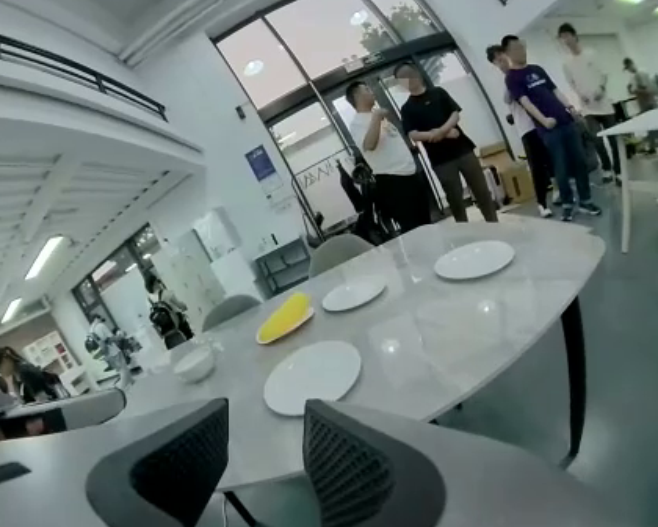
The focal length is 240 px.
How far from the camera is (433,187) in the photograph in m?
3.724

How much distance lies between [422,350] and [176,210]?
4.048 m

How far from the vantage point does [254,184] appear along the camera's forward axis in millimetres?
3295

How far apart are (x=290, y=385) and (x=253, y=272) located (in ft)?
9.711

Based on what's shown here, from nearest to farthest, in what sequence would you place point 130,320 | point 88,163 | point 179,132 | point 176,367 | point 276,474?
point 276,474 → point 176,367 → point 88,163 → point 179,132 → point 130,320

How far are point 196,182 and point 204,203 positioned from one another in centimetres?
35.6

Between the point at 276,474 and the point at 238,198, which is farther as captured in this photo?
the point at 238,198

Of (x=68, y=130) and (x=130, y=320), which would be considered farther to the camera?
(x=130, y=320)

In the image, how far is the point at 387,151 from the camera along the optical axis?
6.335 feet

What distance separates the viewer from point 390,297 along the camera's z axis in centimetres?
49.2

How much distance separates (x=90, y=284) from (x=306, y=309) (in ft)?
18.472

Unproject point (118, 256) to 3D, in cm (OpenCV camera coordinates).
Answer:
(-404.7, -22.5, 347.9)

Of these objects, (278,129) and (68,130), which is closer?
(68,130)

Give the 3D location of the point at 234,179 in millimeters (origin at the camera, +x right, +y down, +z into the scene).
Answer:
(-1357, -1282, 3264)

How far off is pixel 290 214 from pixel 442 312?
10.522 ft

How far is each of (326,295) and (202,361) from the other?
344mm

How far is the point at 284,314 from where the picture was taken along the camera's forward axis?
0.549m

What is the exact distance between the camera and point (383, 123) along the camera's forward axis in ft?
6.313

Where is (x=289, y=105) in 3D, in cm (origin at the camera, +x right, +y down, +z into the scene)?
(-49.7, -242.3, 330.2)

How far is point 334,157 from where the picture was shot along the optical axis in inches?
130.63

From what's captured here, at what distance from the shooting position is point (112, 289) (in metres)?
3.580

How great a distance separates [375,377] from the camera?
0.296 metres

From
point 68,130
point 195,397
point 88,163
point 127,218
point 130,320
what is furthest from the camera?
point 130,320
